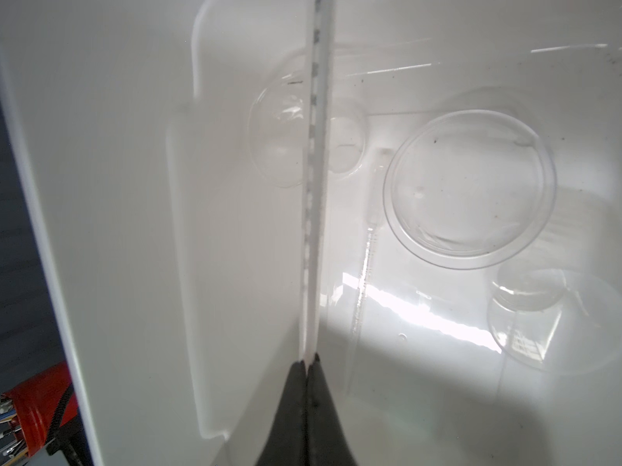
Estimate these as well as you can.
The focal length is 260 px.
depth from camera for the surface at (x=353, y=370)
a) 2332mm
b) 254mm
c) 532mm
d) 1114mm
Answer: b)
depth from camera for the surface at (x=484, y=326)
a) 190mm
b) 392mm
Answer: a)
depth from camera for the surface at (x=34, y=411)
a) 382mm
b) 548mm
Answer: a)
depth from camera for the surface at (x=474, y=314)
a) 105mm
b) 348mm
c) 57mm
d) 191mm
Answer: d)
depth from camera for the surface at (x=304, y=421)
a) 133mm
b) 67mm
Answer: b)
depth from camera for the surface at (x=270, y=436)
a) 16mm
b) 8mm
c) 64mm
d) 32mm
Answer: c)
